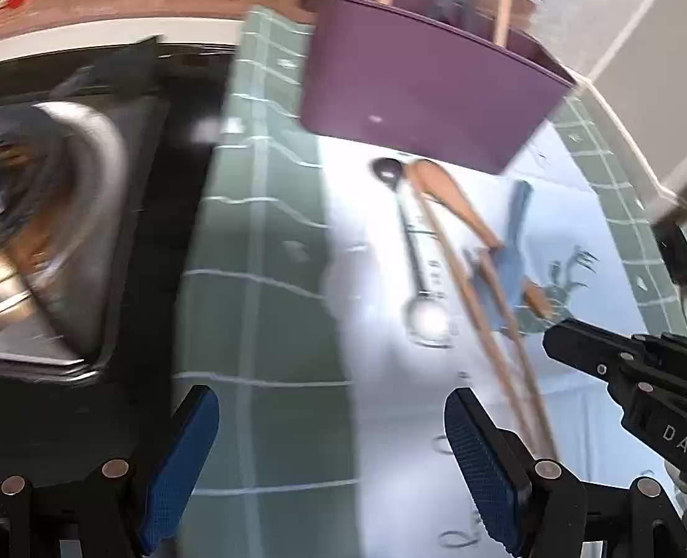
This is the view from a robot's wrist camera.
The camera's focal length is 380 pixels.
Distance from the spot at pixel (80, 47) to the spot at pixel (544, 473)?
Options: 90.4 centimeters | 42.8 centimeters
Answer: 42.8 centimeters
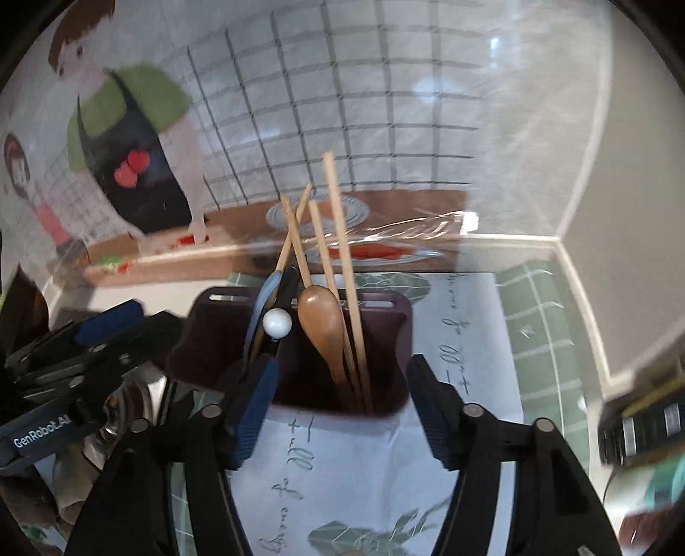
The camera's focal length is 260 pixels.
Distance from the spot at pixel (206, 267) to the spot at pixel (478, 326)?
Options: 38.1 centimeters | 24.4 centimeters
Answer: 38.1 centimeters
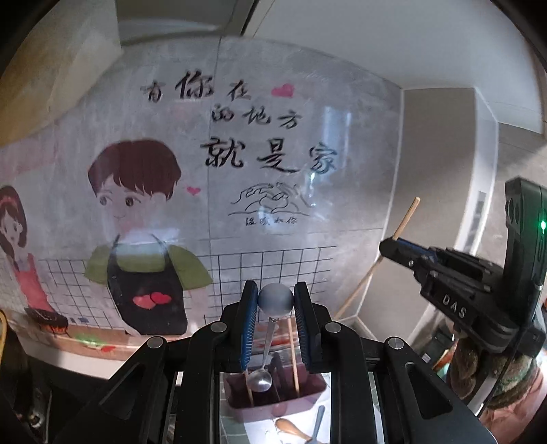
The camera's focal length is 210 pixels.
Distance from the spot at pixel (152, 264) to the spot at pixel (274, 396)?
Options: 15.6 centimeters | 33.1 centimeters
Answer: 33.1 centimeters
